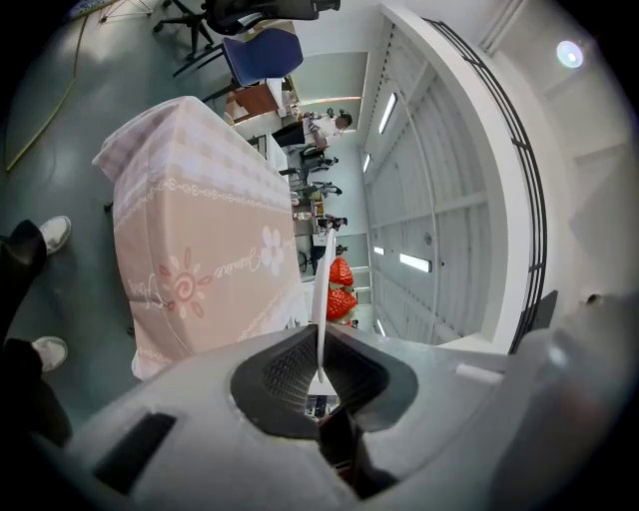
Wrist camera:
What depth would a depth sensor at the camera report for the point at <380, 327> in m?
4.57 meters, roughly.
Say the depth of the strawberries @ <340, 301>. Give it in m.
It's 0.14 meters away.
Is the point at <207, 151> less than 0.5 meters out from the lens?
yes
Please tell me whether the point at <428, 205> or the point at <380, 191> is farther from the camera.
The point at <380, 191> is more distant.
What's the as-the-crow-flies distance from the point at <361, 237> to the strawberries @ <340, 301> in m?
It comes to 4.88 meters.
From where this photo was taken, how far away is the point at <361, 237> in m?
The depth is 4.80 meters.
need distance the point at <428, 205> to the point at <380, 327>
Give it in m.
I get 4.10 meters.
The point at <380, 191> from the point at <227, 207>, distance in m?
Around 5.00 meters.
